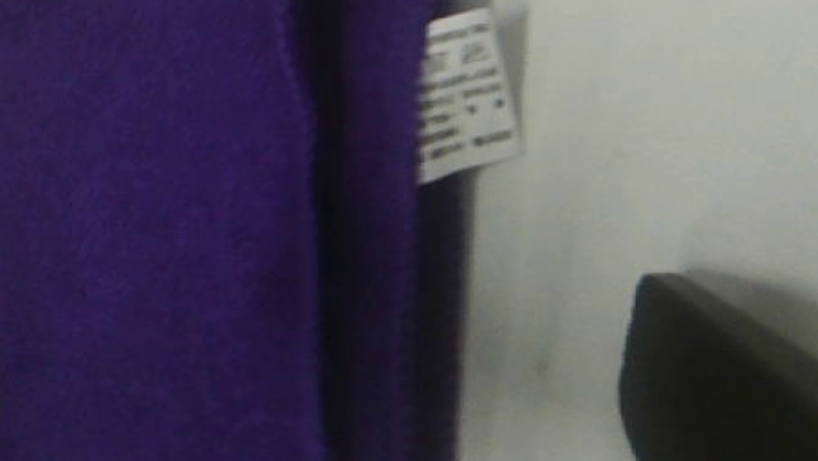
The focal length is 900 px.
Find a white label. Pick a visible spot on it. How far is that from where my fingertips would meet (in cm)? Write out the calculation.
Where the fingertips would meet: pixel (305, 352), depth ≈ 12.0 cm
White label: pixel (466, 100), depth ≈ 16.7 cm
Ahead = object depth - fingertip depth = 16.7 - 12.0 = 4.7 cm
Right of the fingertips ≈ 3.0 cm
Down from the fingertips ≈ -3.4 cm
Total distance = sqrt(ahead^2 + right^2 + down^2) = sqrt(4.7^2 + 3.0^2 + (-3.4)^2) = 6.5 cm
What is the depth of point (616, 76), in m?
0.157
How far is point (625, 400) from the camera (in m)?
0.123
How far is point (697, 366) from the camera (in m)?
0.102
